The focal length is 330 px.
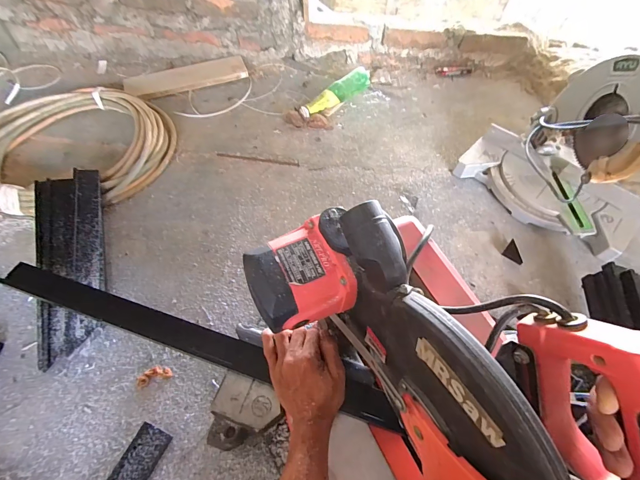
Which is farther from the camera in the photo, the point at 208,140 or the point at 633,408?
the point at 208,140

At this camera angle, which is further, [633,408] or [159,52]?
[159,52]

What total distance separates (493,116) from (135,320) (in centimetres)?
99.3

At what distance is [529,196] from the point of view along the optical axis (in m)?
0.739

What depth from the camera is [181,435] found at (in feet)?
1.601

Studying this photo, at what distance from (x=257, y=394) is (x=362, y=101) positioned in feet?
2.664

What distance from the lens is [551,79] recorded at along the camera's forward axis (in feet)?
3.083

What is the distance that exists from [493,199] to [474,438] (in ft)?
2.100

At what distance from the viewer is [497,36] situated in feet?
3.223

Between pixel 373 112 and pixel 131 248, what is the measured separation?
0.699m

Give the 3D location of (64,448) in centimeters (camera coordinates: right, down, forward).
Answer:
(-38.2, 31.1, 47.5)

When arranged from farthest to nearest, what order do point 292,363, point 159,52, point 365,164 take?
point 159,52 → point 365,164 → point 292,363

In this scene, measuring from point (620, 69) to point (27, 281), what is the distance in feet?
3.415

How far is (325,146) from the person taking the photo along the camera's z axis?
856mm

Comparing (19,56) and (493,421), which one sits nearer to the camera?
(493,421)

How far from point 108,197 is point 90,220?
0.318 feet

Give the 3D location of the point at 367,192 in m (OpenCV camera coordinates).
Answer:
(0.108, -0.108, 0.780)

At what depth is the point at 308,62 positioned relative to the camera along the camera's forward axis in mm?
1058

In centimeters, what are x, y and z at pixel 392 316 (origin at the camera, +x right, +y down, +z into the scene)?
(6.8, 7.3, 31.4)

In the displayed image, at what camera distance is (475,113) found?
95.2 cm

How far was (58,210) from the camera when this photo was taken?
24.57 inches

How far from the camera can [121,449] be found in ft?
1.557

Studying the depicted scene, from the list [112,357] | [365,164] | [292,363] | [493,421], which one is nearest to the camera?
[493,421]
